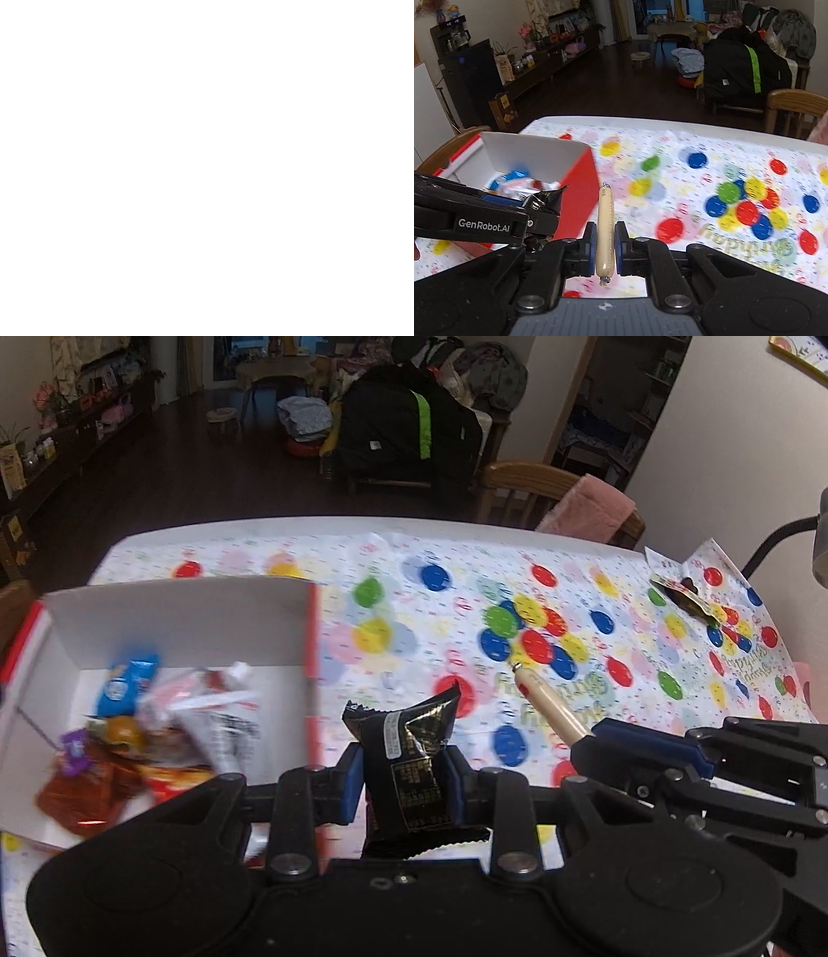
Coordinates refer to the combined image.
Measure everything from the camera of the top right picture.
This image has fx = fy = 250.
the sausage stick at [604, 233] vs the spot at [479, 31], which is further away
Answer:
the spot at [479, 31]
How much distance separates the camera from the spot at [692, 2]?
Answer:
about 367.6 cm
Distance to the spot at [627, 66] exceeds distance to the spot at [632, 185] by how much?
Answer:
about 272.1 cm
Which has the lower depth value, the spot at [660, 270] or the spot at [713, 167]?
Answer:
the spot at [660, 270]
